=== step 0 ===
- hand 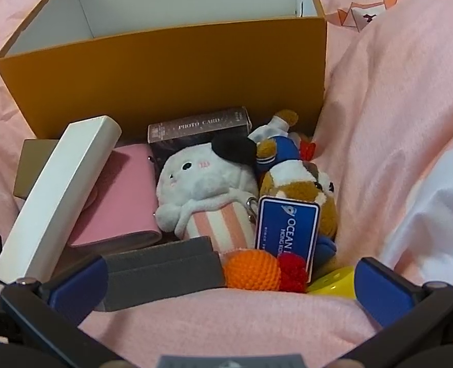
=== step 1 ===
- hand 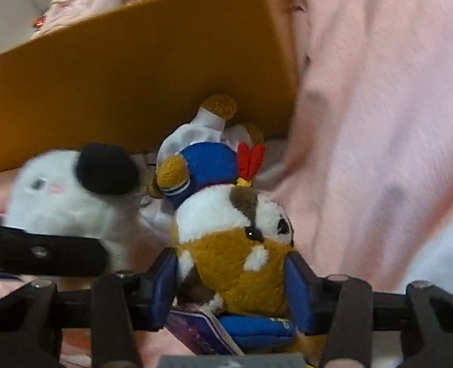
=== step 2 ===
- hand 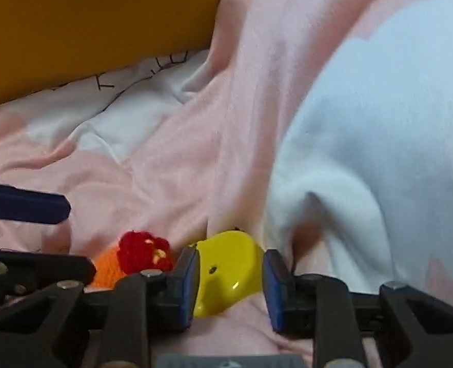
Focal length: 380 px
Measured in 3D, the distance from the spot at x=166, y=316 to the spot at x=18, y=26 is 22 cm.
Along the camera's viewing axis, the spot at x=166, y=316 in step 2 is 9 cm out.
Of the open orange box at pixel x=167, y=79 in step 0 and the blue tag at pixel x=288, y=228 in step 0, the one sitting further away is the open orange box.
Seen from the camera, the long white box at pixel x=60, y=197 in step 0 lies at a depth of 27 cm.
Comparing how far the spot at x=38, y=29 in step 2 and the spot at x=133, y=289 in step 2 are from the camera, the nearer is the spot at x=133, y=289 in step 2.
